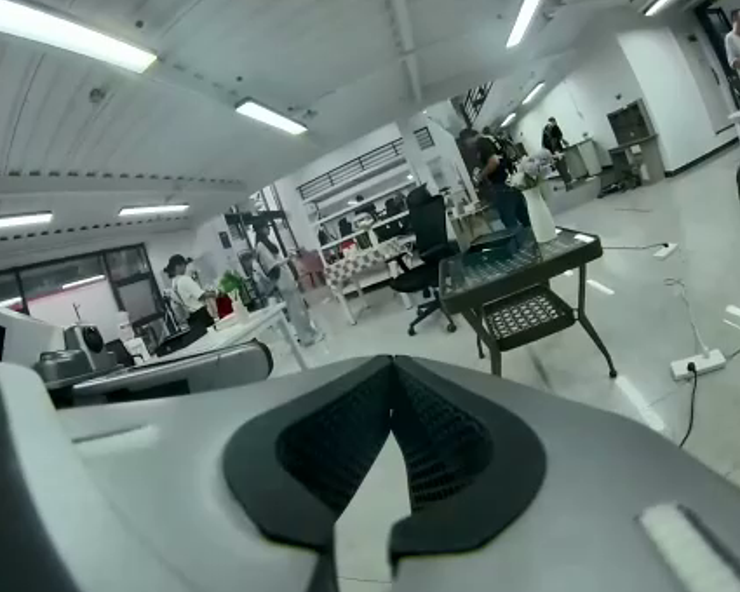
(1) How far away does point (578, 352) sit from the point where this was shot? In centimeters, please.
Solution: 119.4 cm
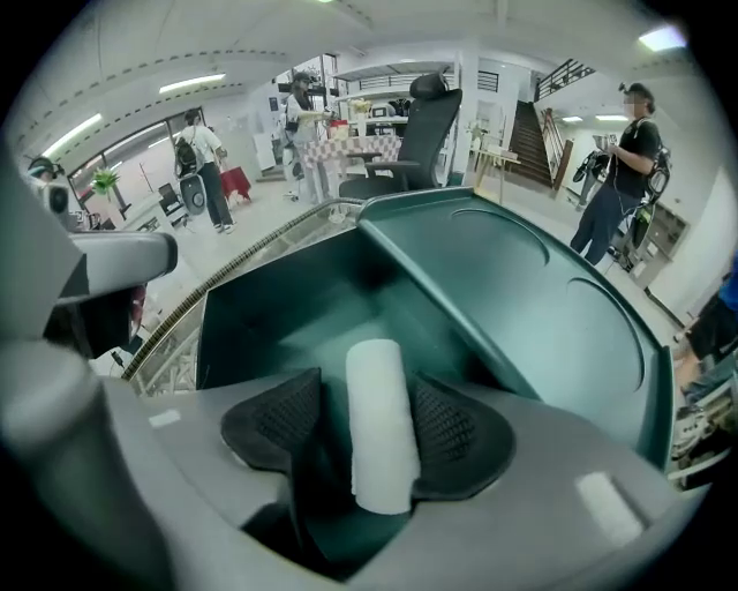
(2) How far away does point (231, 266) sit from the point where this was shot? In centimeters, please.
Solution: 21.3 cm
